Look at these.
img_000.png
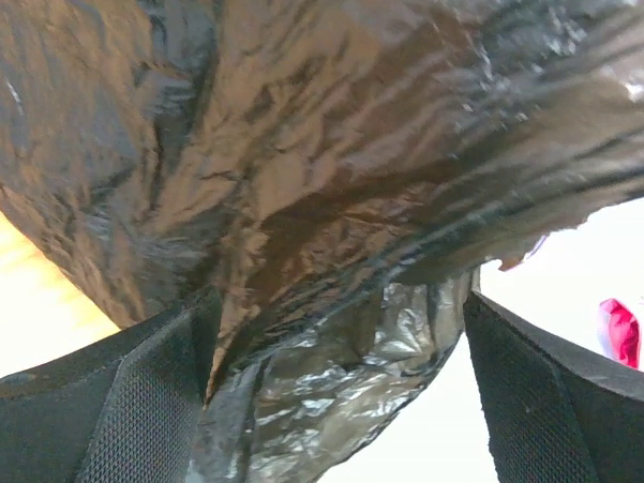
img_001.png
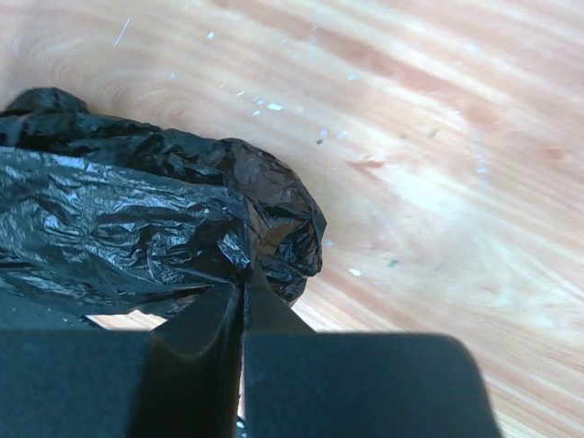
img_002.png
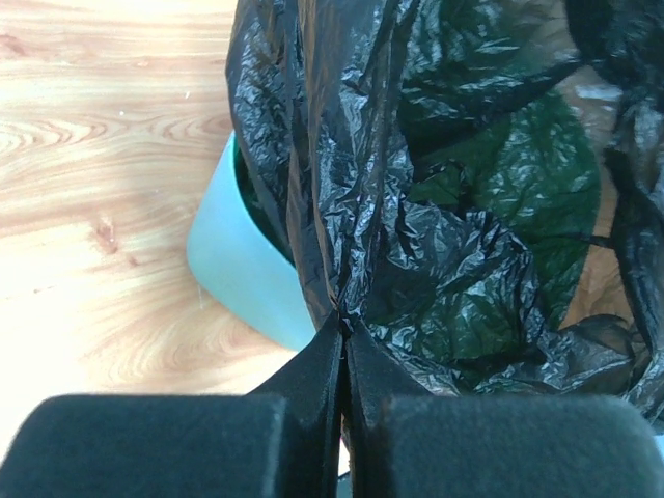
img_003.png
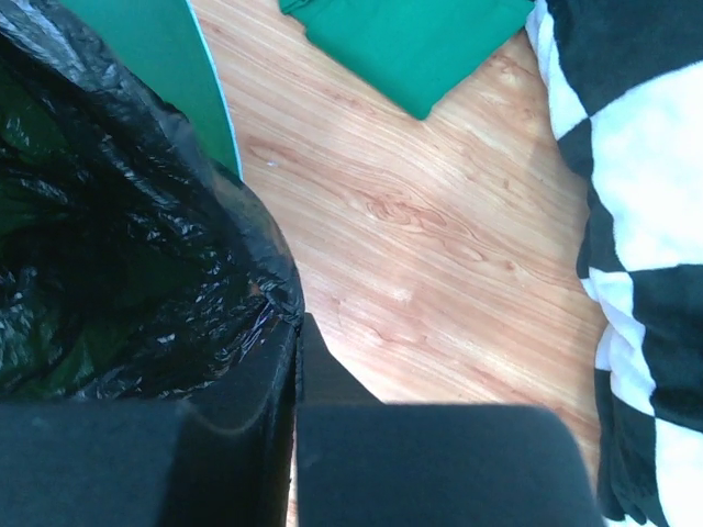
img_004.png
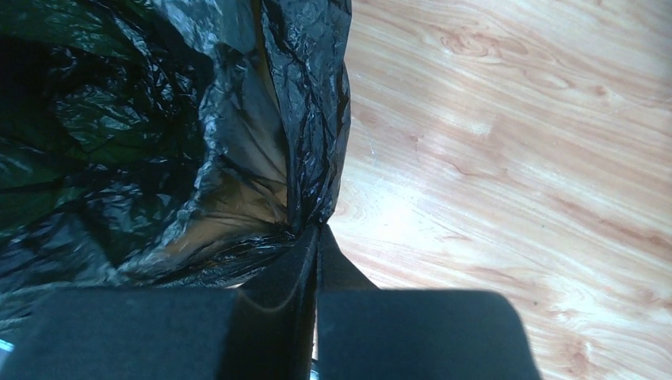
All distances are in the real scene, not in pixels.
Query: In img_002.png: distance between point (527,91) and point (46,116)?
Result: Roughly 38.5cm
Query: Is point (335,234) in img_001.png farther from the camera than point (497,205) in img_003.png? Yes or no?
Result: No
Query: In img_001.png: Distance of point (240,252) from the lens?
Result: Roughly 13.0cm
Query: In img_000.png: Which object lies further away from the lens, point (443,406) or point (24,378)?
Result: Point (443,406)
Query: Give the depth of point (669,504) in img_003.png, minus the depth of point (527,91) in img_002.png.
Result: 16.9cm
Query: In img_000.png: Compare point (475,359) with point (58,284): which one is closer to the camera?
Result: Point (475,359)
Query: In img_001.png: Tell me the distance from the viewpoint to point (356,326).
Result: Roughly 27.1cm
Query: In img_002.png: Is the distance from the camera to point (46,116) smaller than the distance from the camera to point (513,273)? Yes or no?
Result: No
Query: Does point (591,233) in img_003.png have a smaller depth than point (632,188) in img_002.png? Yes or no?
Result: No
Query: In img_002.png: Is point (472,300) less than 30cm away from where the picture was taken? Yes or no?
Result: Yes
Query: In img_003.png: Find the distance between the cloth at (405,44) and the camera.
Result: Roughly 43.1cm
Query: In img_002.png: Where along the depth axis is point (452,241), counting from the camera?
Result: Roughly 25.2cm
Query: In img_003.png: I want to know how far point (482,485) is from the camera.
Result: Roughly 3.1cm
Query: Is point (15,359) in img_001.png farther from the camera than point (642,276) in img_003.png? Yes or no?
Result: No
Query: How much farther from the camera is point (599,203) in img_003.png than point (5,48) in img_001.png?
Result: 12.9cm
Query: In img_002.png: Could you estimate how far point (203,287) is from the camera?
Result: Roughly 42.4cm
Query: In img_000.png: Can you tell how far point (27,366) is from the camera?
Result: Roughly 30.4cm
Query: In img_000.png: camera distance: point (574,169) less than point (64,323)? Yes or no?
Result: Yes
